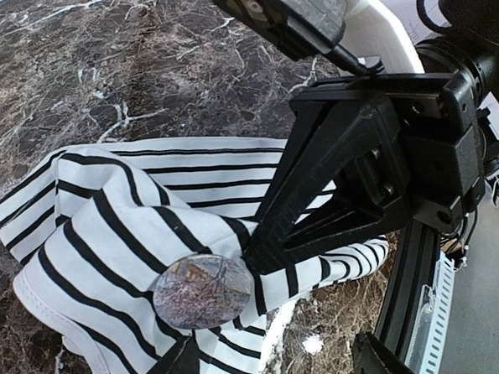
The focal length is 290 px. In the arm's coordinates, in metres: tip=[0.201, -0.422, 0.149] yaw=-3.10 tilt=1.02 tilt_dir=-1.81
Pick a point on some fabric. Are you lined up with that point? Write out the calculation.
Fabric: at (207, 192)
Going straight down, the gripper lands at: (200, 352)
Error right in the image ≈ -0.004 m
Error up in the image ≈ 0.138 m
Image right, in the arm's axes = (cos(yaw), sin(yaw)) = (cos(-3.10), sin(-3.10)) = (-0.999, -0.042)
Image up, in the arm's axes = (-sin(yaw), cos(yaw)) = (0.042, -0.999)
Move = error right × image right + error up × image up = -0.004 × (-0.999, -0.042) + 0.138 × (0.042, -0.999) = (0.010, -0.138) m
New position = tip + move = (0.201, -0.422) + (0.010, -0.138) = (0.211, -0.560) m
Distance to move = √(0.010² + (-0.138)²) = 0.138 m
Lined up (within 0.02 m)? 0.138 ≥ 0.02, so no
